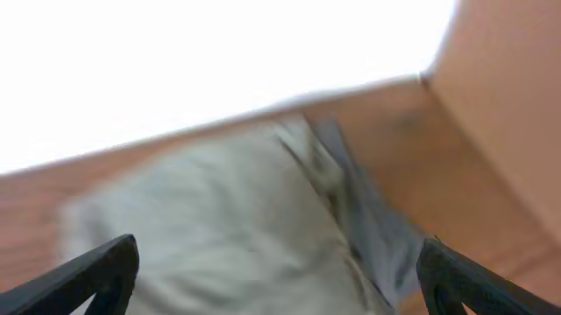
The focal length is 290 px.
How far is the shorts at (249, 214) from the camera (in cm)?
37.8
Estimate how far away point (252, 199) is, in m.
0.360
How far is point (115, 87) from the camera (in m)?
0.340
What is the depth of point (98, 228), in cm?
36.5
